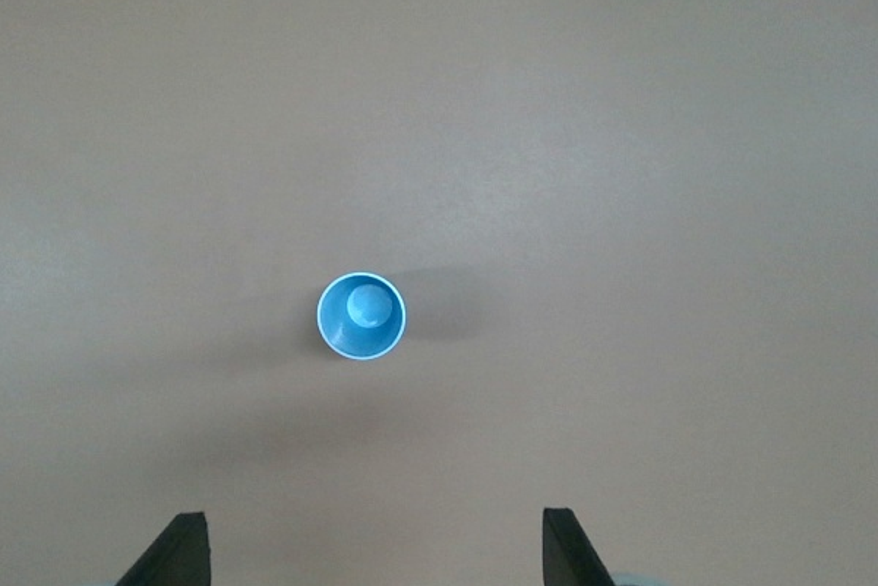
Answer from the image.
How far into the scene is the blue cup near (362, 311), counting from the camera? Tell me briefly.
Its depth is about 0.604 metres.
Sideways, where's the blue cup near (362, 311) compared to the fingertips? Tell me briefly.
For the blue cup near (362, 311): 0.039 metres to the left.
